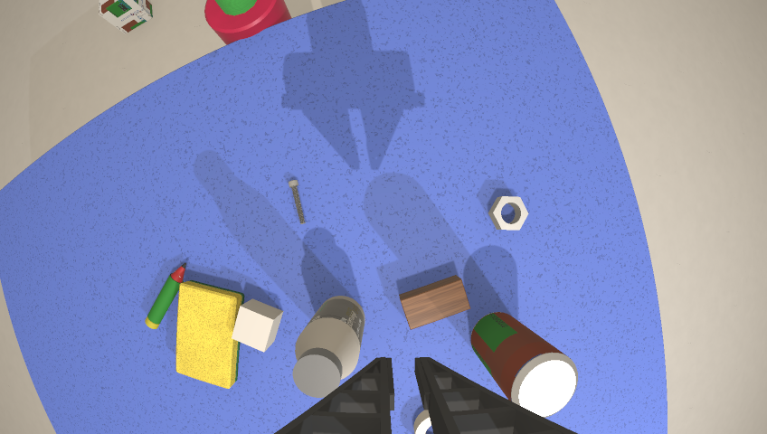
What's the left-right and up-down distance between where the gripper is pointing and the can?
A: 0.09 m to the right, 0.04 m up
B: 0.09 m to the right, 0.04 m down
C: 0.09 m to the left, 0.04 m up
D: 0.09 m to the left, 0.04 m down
B: 0.09 m to the right, 0.04 m down
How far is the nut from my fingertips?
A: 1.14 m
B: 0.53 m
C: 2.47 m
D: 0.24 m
D: 0.24 m
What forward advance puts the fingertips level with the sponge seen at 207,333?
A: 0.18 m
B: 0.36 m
A: 0.18 m
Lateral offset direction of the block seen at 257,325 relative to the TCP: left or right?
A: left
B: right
A: left
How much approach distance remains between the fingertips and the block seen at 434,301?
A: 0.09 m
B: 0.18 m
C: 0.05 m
B: 0.18 m
